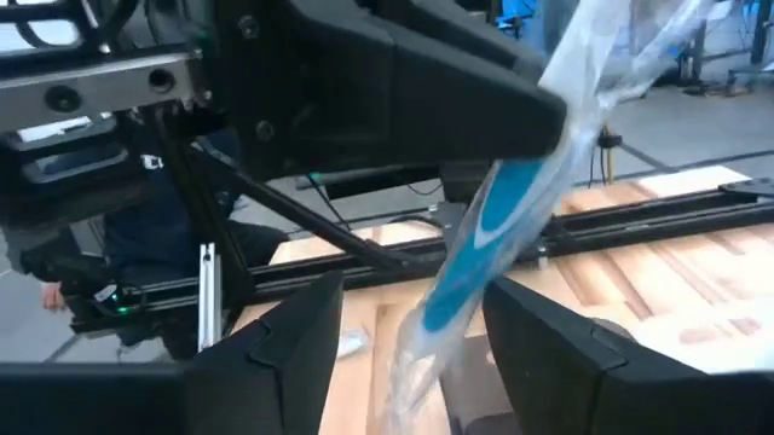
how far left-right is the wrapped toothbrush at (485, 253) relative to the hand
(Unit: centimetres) 1.4 cm to the right
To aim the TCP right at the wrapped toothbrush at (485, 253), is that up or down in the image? up
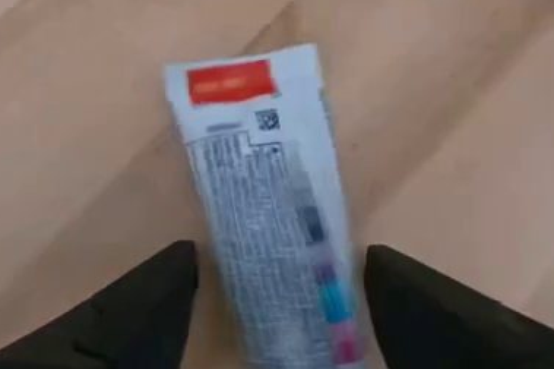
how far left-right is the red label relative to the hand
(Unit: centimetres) 1.3 cm to the left
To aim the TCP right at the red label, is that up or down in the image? up
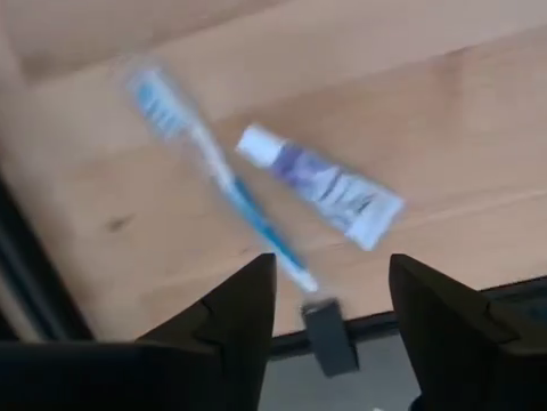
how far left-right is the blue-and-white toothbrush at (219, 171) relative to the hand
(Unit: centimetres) 6.1 cm to the left
